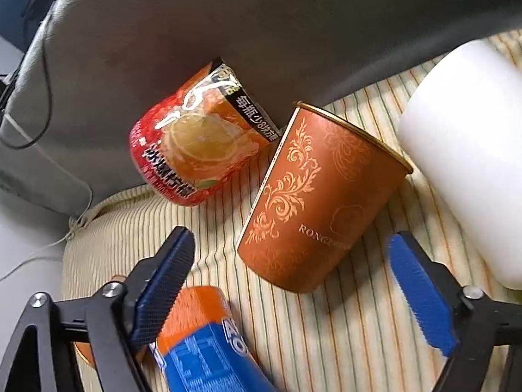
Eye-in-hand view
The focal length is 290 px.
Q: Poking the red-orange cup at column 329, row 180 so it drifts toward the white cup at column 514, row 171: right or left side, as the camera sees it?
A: Left
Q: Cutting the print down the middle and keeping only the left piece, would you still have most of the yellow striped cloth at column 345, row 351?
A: No
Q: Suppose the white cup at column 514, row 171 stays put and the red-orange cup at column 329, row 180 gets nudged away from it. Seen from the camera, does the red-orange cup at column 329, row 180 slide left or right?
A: Left
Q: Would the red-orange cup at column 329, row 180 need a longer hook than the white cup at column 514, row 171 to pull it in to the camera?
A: Yes
